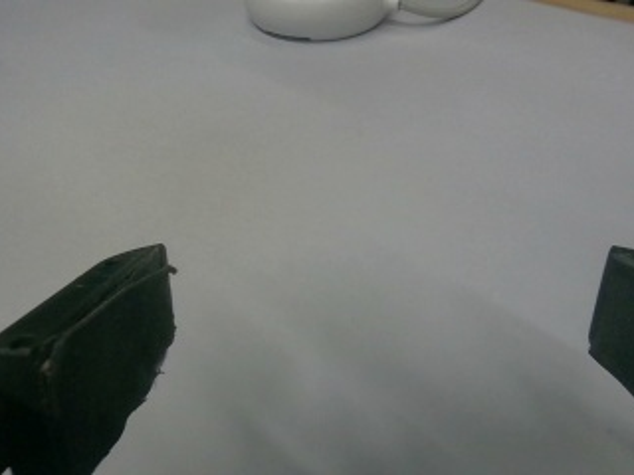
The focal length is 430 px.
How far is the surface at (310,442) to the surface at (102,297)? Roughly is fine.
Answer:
It comes to 9cm.
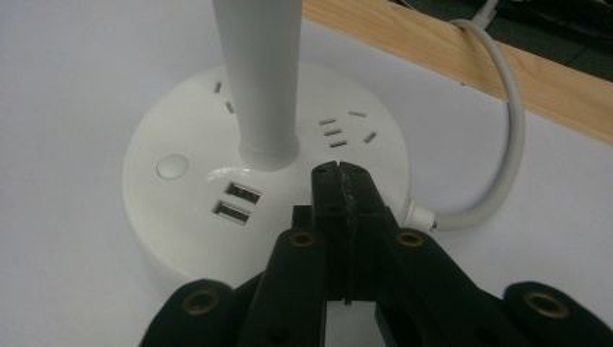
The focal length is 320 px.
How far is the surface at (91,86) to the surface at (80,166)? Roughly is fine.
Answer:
It comes to 6cm.
